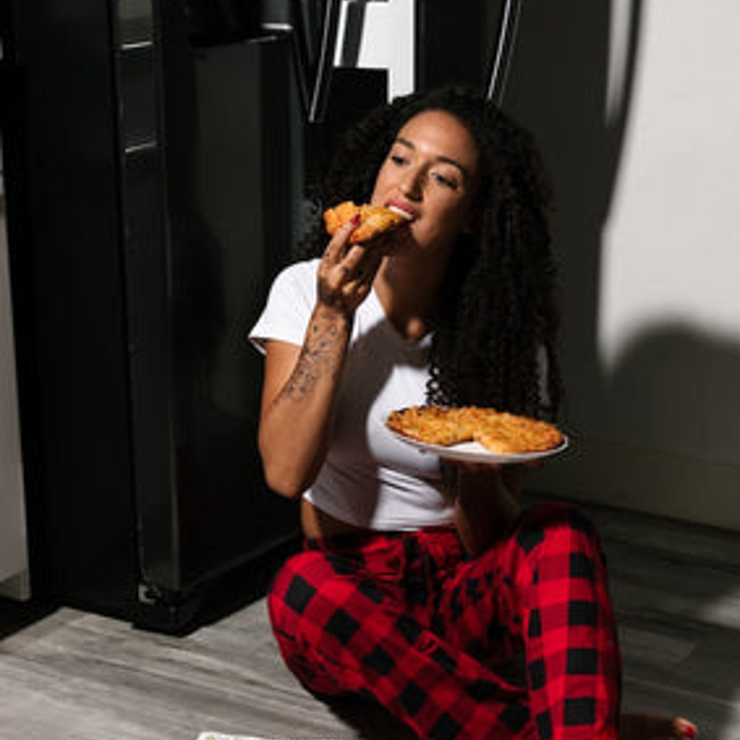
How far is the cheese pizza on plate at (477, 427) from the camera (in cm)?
181.6
